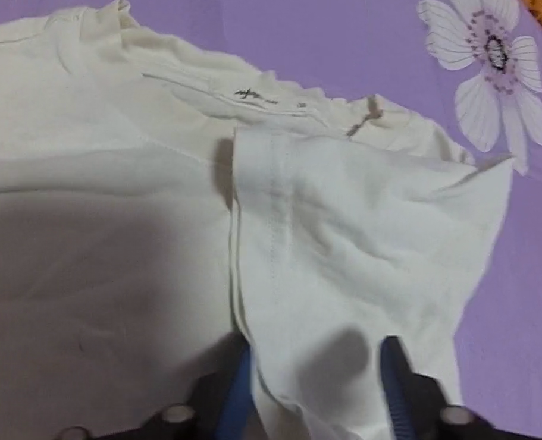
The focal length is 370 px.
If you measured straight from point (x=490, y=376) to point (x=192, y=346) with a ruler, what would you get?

As the crow flies, point (x=490, y=376) to point (x=192, y=346) is 0.185 m.

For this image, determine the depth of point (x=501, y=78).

The distance from the camera to point (x=501, y=78) is 0.295 m.

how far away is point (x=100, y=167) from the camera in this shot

The estimated depth of point (x=100, y=167) from the camera is 0.113 m.

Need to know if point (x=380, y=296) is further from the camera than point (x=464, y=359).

no

